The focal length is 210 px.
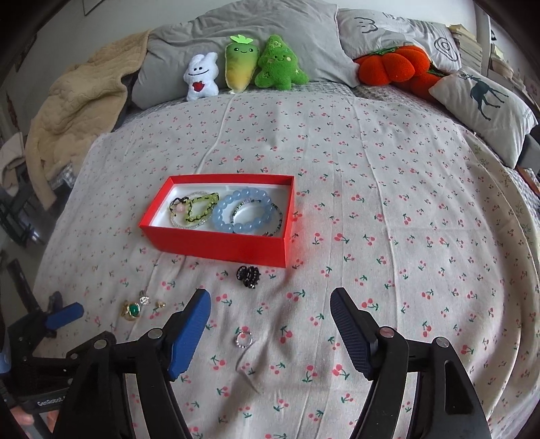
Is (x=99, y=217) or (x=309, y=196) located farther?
(x=99, y=217)

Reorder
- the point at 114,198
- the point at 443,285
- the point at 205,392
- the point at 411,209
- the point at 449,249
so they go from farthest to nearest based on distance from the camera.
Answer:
the point at 114,198, the point at 411,209, the point at 449,249, the point at 443,285, the point at 205,392

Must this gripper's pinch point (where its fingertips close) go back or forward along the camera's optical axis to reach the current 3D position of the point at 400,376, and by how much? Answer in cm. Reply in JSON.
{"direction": "back", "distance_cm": 8.2}

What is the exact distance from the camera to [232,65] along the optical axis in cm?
46.6

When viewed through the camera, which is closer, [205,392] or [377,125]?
[205,392]

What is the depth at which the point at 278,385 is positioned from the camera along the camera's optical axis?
0.150 metres

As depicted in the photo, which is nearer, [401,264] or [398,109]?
[401,264]

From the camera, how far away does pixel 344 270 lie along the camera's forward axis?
216 mm

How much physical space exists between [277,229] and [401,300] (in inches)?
6.21

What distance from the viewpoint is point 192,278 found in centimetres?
23.2

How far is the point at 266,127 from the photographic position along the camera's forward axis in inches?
14.89

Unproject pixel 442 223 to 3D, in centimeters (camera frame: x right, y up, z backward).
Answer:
(25.9, 2.2, -23.4)

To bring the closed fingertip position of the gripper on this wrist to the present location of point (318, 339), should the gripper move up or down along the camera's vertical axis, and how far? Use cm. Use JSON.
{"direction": "down", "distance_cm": 6.1}

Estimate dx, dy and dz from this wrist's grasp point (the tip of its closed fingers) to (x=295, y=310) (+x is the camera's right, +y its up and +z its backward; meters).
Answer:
(0.023, -0.036, -0.068)

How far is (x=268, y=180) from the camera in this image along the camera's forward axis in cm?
24.8

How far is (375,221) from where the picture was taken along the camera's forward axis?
0.248 meters

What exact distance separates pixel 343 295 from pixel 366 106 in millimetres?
496

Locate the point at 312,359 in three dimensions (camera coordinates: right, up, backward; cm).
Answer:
(3.8, -11.3, -16.7)

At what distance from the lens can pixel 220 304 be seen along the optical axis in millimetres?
211

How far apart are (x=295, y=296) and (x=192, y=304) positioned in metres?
0.130

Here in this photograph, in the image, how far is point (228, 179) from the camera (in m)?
0.256

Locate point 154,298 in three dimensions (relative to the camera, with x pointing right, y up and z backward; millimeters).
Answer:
(-143, -75, -219)

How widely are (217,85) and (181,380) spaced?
2.479 ft

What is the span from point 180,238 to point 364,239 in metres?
0.216

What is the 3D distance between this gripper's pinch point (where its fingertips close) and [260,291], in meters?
0.091

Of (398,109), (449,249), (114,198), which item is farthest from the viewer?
(398,109)

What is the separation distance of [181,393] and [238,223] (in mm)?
190
